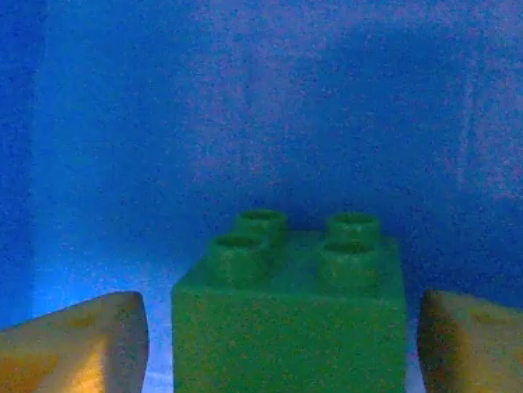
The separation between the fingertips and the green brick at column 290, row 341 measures 2.3 centimeters.
